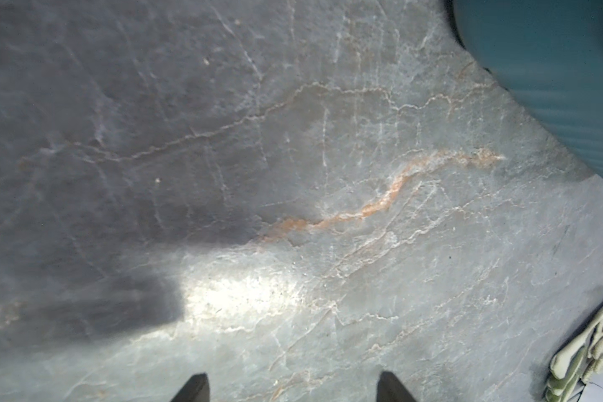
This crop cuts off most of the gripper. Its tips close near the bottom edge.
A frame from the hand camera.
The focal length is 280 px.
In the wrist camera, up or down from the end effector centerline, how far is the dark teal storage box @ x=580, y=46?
9.7 cm up.

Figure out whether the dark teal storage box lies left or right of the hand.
Right.

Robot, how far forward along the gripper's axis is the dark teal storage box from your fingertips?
4.4 cm.

